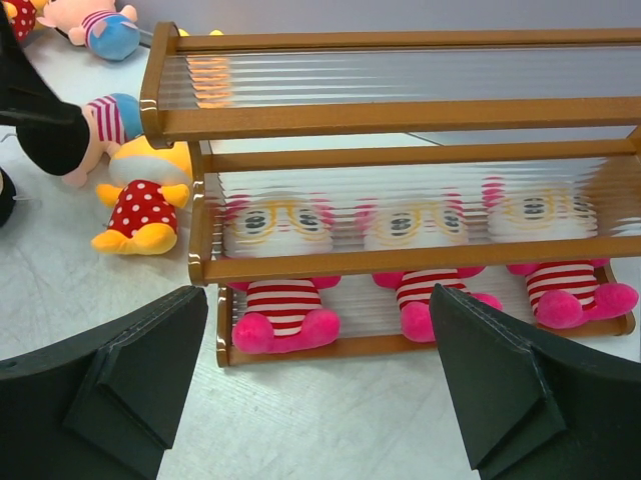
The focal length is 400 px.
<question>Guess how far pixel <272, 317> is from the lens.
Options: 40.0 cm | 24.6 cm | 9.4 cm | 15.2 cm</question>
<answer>40.0 cm</answer>
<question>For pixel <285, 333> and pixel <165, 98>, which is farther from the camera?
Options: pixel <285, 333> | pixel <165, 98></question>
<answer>pixel <285, 333></answer>
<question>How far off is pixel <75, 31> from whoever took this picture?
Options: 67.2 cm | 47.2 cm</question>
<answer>67.2 cm</answer>
